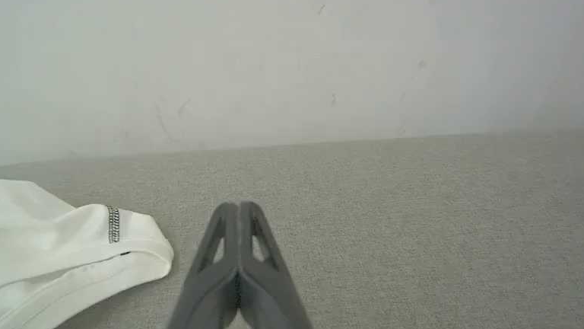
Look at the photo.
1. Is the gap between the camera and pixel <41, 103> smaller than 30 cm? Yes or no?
No
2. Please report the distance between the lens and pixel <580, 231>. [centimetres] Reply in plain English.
The estimated depth of pixel <580, 231> from the camera is 31.7 cm.
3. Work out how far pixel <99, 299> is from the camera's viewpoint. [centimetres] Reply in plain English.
The depth of pixel <99, 299> is 22.7 cm.
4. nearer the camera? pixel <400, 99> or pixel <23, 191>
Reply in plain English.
From the camera's viewpoint, the closer of pixel <400, 99> and pixel <23, 191> is pixel <23, 191>.
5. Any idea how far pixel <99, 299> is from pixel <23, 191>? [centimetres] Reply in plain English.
A straight line from pixel <99, 299> to pixel <23, 191> would be 11.5 cm long.
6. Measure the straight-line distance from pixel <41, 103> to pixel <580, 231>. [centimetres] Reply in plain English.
Going straight from pixel <41, 103> to pixel <580, 231> covers 65.5 cm.
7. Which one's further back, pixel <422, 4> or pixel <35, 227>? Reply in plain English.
Of pixel <422, 4> and pixel <35, 227>, the camera is farther from pixel <422, 4>.
